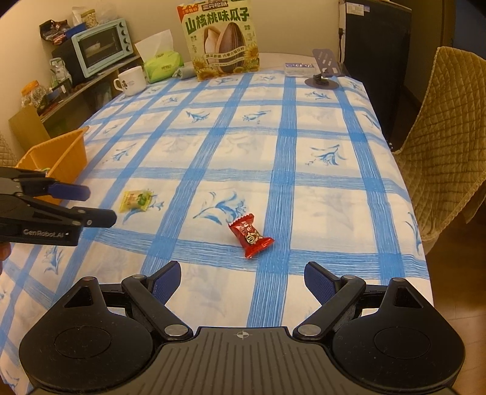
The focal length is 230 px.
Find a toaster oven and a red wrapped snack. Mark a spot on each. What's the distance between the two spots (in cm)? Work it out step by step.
Toaster oven: at (100, 46), depth ≈ 88.5 cm
Red wrapped snack: at (251, 237), depth ≈ 20.6 cm
Gap in the image plane ≈ 132.3 cm
Depth gap = 88.5 - 20.6 = 67.9 cm
Straight-line distance = √(gap in the image plane² + depth gap²) = √(132.3² + 67.9²) = 148.7 cm
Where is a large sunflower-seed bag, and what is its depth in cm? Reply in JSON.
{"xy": [222, 39], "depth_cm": 48.2}
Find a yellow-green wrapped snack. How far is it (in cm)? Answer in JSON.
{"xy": [135, 199], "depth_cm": 26.7}
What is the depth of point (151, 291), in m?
0.088
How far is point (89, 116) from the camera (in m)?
1.211
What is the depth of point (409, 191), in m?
0.639
